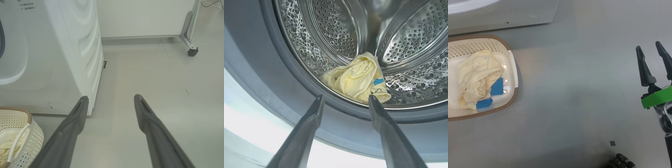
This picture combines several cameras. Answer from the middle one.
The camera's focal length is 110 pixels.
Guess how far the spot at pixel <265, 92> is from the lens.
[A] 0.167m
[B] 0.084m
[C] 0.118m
C
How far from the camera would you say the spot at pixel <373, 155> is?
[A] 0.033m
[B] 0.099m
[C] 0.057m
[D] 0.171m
D
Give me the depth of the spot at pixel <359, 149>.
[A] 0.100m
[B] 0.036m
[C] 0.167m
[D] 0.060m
C
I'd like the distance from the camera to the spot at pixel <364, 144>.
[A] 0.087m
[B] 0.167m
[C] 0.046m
B
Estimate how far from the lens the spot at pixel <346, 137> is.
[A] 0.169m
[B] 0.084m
A
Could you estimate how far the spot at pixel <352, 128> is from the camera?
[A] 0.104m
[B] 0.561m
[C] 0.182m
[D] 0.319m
C
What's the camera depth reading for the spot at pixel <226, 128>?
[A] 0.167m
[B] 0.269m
A
